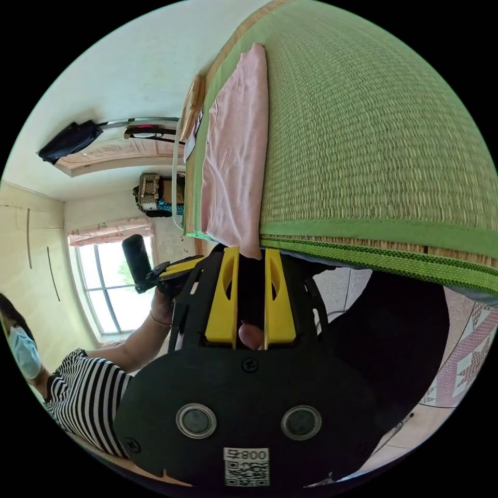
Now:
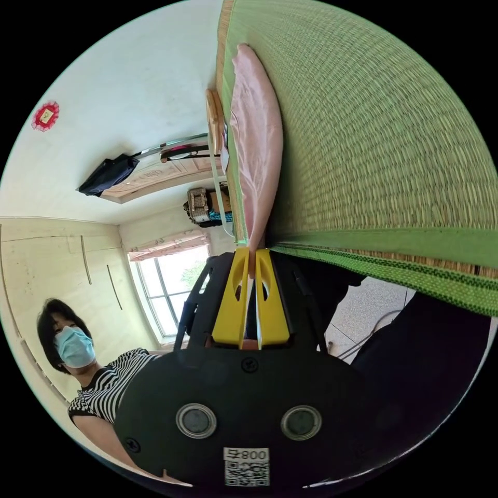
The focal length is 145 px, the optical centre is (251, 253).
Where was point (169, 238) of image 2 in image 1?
[112, 224]
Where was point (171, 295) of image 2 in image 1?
[109, 289]
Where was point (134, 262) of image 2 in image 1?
[73, 246]
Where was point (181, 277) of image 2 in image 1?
[120, 269]
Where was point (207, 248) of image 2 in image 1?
[151, 239]
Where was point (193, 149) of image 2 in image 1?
[159, 130]
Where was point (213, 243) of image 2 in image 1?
[157, 234]
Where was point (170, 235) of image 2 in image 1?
[113, 221]
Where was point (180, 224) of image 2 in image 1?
[125, 210]
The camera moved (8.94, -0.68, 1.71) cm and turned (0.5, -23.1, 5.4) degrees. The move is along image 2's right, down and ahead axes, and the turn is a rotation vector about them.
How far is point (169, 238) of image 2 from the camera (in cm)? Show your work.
In image 1: (112, 224)
Lens distortion: too large to triangulate
Depth by eye: about 337.5 cm
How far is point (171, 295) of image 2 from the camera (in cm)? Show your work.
In image 1: (109, 289)
Lens distortion: too large to triangulate
Depth by eye: about 372.7 cm
